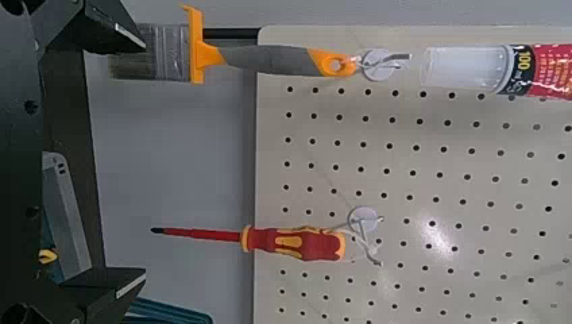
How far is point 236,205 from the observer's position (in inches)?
15.98

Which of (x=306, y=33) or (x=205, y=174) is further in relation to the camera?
(x=205, y=174)

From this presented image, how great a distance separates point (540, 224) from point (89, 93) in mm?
586

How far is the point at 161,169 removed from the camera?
414 mm

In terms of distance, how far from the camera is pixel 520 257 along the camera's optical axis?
328 millimetres

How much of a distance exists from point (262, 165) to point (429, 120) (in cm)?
19.4

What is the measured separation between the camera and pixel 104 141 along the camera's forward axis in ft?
1.380

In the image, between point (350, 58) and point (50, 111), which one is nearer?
point (350, 58)

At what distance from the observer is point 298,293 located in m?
0.385

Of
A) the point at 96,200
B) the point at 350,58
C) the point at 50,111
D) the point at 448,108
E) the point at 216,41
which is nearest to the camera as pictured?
the point at 350,58

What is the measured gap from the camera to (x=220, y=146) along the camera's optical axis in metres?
0.392

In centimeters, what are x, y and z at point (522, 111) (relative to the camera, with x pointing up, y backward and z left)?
(5.5, -29.6, -24.0)

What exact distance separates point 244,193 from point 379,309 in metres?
0.230

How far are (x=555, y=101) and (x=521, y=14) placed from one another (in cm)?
10.0

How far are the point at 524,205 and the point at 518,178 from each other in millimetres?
31

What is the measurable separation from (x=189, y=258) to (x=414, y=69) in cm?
39.2

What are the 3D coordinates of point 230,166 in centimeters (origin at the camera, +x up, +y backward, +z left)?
(-0.2, -39.6, 7.8)

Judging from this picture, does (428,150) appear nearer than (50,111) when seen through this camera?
Yes

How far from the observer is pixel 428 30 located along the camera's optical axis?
29.8 cm

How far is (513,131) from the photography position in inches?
11.88

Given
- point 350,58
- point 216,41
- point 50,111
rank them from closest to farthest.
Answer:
point 350,58
point 216,41
point 50,111

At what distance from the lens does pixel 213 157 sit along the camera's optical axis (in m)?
0.397

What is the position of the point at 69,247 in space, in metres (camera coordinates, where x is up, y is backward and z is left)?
(-0.112, -0.394, 0.297)
